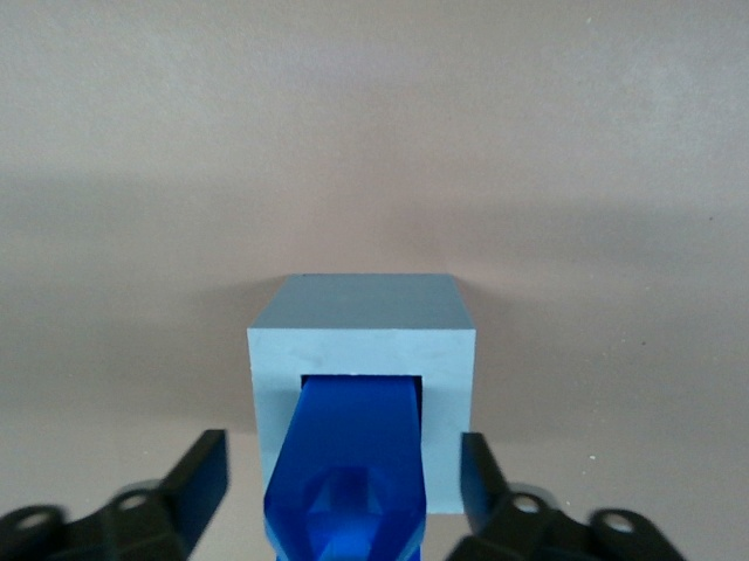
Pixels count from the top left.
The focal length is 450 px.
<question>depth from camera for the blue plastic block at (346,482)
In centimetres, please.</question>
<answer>13.3 centimetres</answer>
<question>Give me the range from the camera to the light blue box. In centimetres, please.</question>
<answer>18.2 centimetres</answer>
